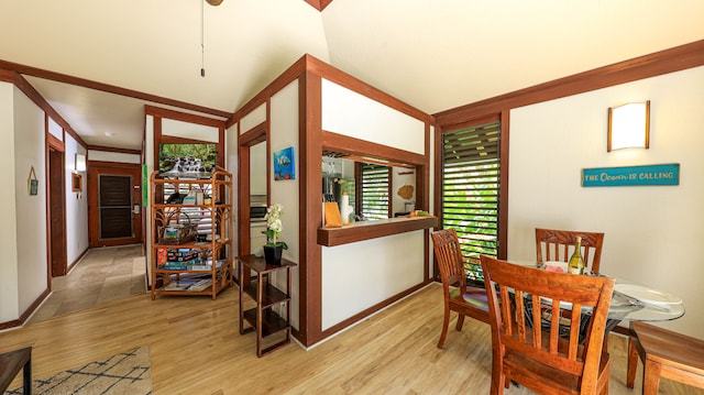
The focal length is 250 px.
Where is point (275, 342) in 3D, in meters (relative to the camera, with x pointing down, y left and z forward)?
(1.29, 0.68, 2.18)

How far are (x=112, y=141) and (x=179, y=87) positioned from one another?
12.9ft

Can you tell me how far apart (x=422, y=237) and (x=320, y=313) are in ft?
5.95

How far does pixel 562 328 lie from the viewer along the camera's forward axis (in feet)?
5.64

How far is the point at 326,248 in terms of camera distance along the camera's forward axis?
2.21m

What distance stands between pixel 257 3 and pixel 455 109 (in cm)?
254

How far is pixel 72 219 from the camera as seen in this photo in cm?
435

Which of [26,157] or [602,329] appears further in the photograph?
[26,157]

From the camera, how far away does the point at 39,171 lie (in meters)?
2.88

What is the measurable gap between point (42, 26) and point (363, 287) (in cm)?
365

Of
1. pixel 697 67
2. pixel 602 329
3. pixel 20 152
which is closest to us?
pixel 602 329

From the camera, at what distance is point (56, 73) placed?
2.52 meters

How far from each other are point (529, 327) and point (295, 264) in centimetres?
177

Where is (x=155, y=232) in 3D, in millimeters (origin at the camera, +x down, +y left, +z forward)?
(462, 2580, 3234)

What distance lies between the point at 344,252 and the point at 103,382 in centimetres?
192

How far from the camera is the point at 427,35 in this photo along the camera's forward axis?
2.41 meters

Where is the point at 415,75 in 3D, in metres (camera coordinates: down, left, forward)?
(-1.42, -0.74, 2.87)

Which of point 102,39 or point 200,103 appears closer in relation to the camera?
point 102,39

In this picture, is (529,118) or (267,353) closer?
(267,353)

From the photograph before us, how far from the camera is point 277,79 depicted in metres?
2.46

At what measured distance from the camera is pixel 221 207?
3.30m

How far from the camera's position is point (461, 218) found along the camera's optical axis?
3316mm

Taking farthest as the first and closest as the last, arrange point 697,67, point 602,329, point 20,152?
point 20,152, point 697,67, point 602,329
